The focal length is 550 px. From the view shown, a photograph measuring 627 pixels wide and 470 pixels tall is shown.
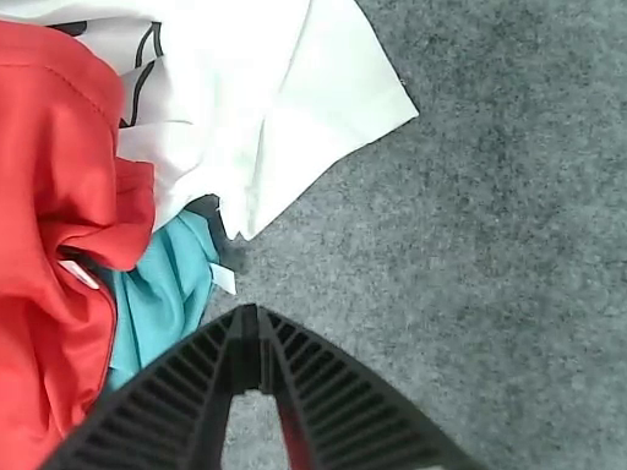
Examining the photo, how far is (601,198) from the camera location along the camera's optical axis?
0.835ft

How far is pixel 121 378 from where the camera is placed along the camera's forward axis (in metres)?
0.240

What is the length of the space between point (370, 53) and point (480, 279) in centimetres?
11.4

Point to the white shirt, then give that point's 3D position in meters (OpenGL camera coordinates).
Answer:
(256, 91), at (-0.024, 0.061, -0.234)

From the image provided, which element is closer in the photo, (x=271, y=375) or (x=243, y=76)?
(x=271, y=375)

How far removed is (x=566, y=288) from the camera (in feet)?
0.852

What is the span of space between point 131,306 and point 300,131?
105 millimetres

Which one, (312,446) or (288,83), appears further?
(288,83)

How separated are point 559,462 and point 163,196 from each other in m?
0.222

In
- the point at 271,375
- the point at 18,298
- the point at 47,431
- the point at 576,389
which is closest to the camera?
the point at 271,375

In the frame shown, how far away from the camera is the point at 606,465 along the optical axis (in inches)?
10.64

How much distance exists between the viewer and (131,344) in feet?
0.778

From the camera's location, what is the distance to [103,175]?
0.190 m

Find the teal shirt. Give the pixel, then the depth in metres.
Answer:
(164, 293), 0.237 metres

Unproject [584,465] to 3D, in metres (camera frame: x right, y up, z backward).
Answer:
(0.129, -0.110, -0.270)

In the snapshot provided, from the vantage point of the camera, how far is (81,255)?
20.4 cm

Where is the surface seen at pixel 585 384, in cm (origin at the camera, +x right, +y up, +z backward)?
(12.7, -7.0, -26.5)

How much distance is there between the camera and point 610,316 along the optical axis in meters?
0.261

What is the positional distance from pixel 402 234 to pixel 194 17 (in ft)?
0.428
